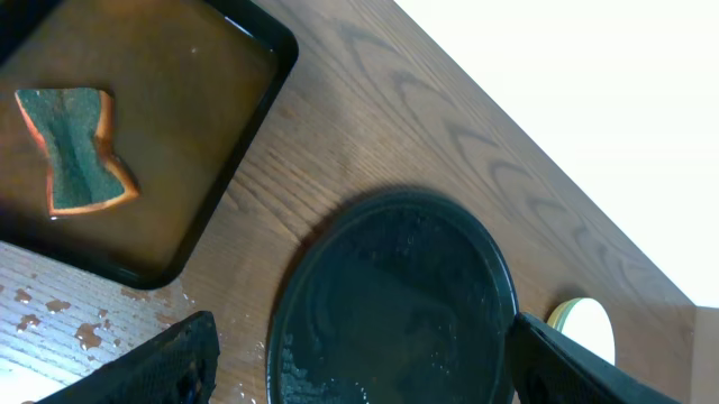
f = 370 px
Question: How deep is the sponge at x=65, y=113 relative to the fingertips, in the gripper's pointing direction? No need to be exact. Don't use digits.
Answer: Nineteen centimetres.

Question: quick check: the sponge left or right of the tool tip
Answer: Left.

